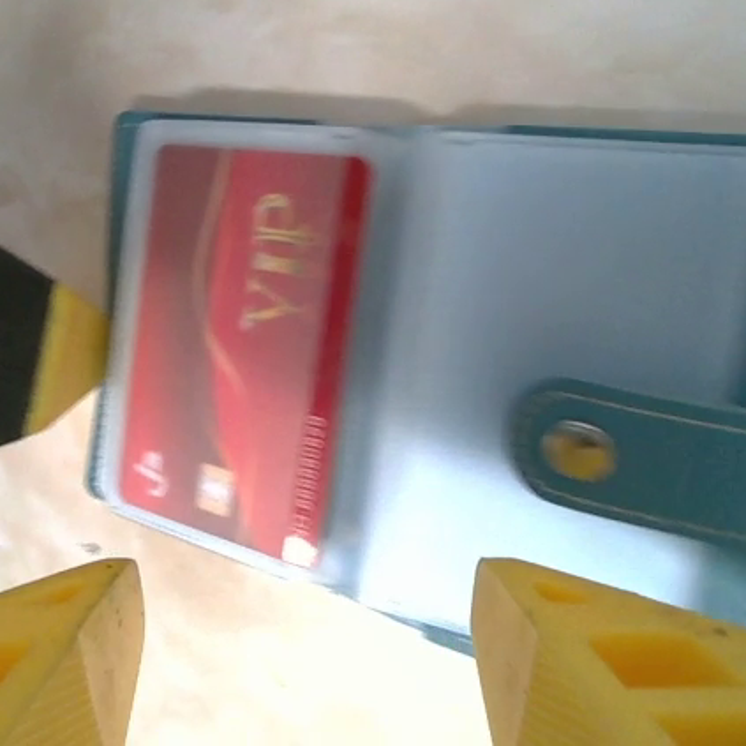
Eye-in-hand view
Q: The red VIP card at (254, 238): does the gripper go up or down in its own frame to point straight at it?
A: Up.
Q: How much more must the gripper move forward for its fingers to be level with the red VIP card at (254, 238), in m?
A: 0.074 m.
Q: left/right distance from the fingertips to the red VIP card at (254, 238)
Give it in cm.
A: Left 1.1 cm.
